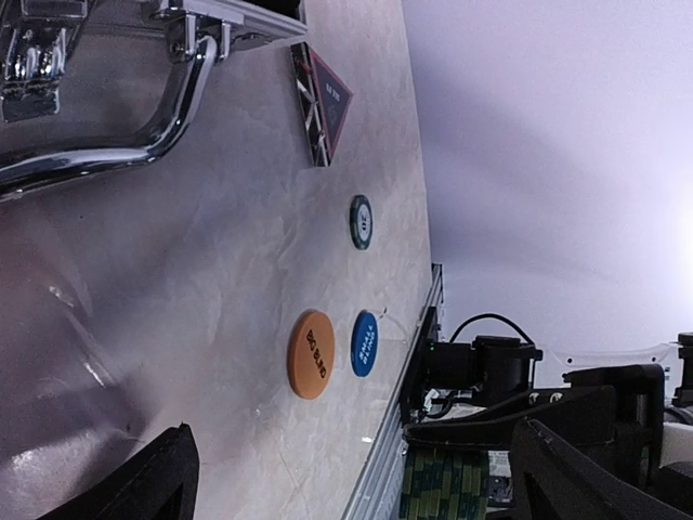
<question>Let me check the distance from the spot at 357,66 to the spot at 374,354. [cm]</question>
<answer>22.6 centimetres</answer>
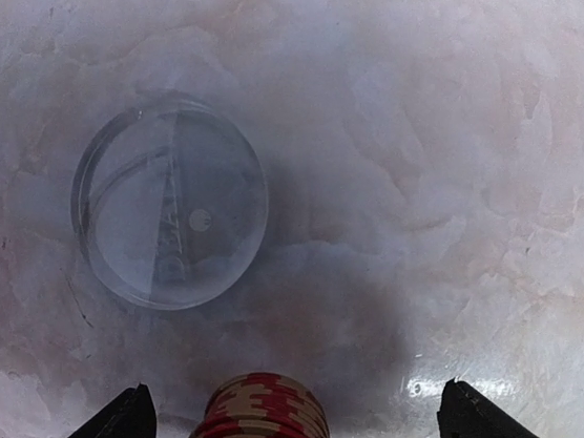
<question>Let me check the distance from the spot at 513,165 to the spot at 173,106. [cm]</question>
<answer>11.4 centimetres</answer>
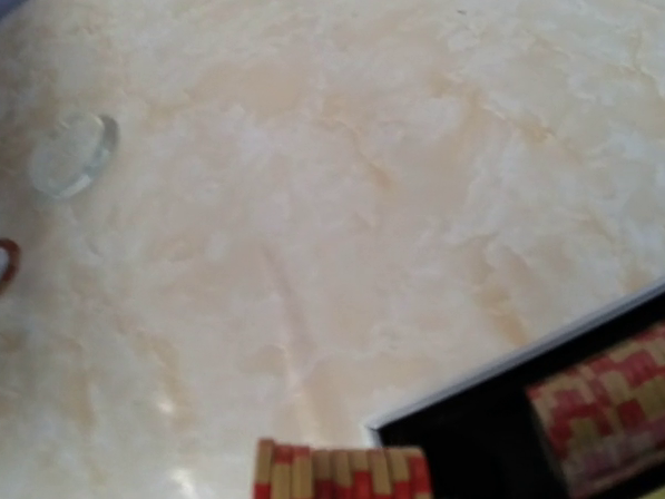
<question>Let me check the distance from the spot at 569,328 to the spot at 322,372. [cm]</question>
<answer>9.7 centimetres</answer>
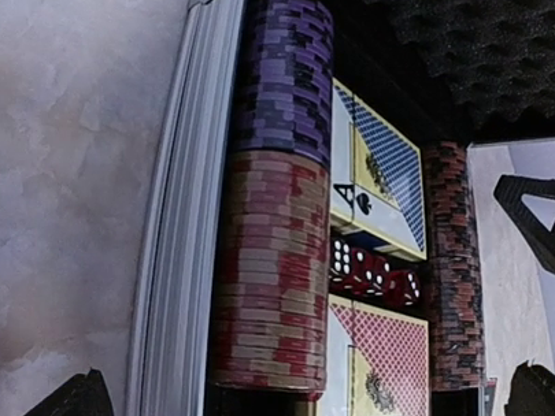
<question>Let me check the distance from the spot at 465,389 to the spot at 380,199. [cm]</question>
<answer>11.9 centimetres</answer>
